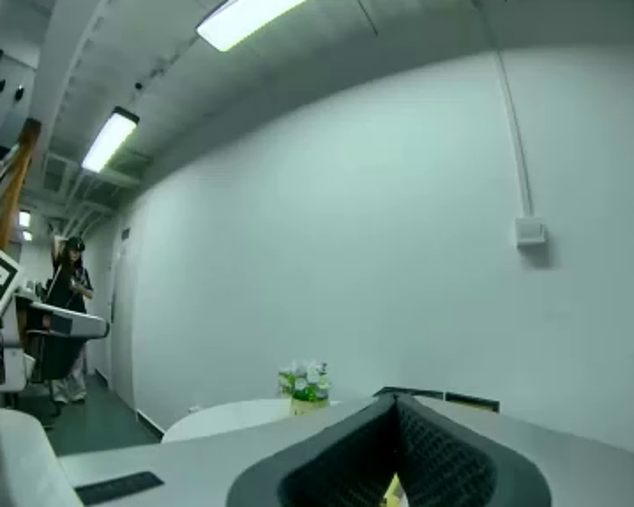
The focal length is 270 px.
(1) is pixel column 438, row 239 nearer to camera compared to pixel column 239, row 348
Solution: Yep.
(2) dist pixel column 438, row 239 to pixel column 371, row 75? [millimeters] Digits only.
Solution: 895
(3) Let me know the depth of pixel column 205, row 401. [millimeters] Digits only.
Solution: 1450
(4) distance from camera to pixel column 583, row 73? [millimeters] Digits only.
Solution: 561
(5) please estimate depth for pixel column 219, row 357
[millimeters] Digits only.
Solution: 1402
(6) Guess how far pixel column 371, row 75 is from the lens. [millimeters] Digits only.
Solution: 1149
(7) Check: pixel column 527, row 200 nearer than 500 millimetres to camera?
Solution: Nope.
